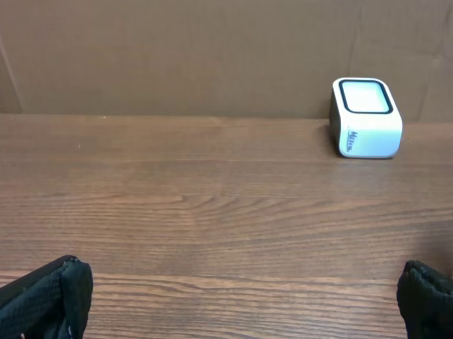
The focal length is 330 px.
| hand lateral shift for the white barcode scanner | 181 mm right |
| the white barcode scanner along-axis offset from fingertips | 379 mm |
